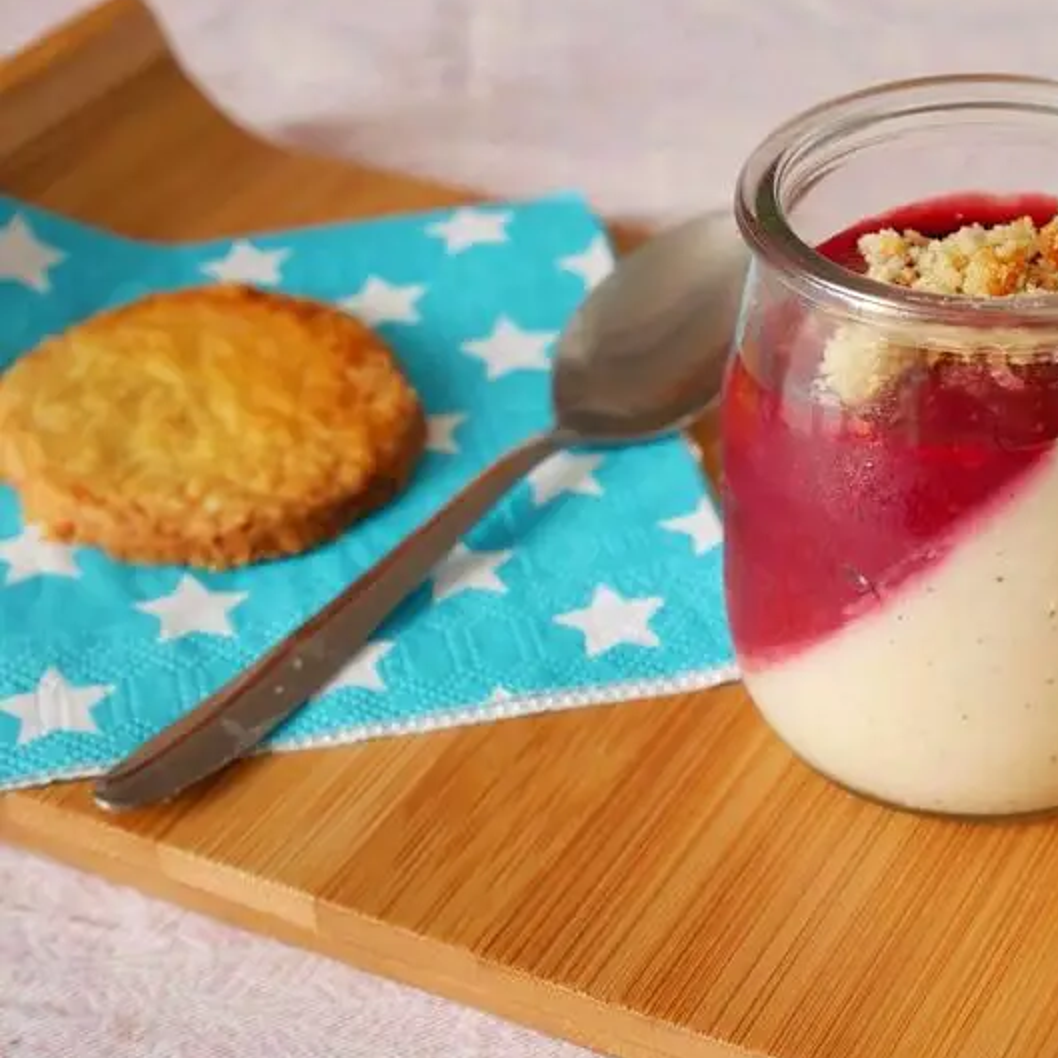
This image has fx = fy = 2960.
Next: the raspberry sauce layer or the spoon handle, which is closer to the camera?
The raspberry sauce layer is nearer the lens.

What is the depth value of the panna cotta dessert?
35.8 centimeters or so.

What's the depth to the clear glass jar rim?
The depth is 39.4 centimeters.

